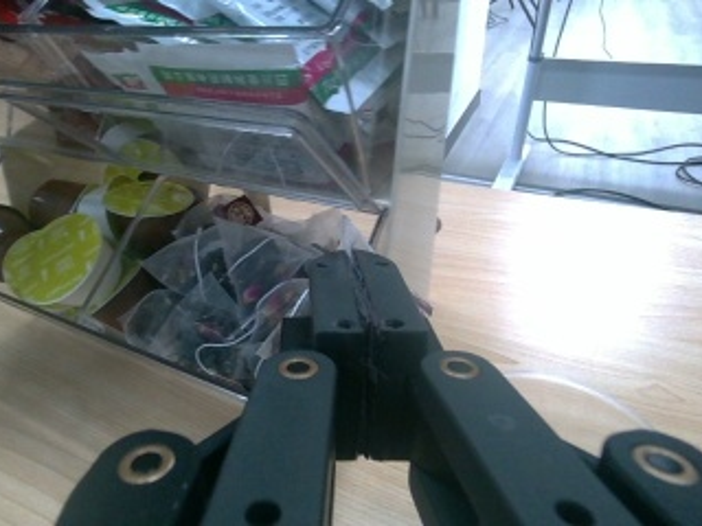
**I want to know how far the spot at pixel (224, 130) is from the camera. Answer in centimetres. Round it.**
18

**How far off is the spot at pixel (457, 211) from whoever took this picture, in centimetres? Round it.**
44

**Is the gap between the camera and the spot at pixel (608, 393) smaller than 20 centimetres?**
no

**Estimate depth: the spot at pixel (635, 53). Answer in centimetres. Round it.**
254

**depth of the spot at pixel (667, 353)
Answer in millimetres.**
301

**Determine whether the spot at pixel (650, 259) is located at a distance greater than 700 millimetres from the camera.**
no

